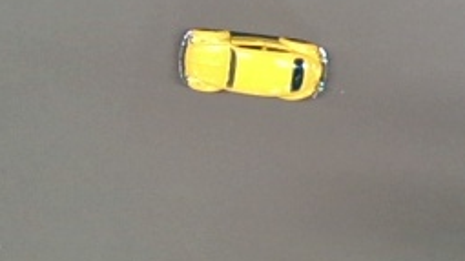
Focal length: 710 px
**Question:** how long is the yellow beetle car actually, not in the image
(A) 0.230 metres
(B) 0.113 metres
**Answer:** (B)

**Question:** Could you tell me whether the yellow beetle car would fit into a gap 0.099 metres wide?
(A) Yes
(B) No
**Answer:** (A)

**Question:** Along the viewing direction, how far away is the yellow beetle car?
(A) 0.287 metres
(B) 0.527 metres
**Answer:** (B)

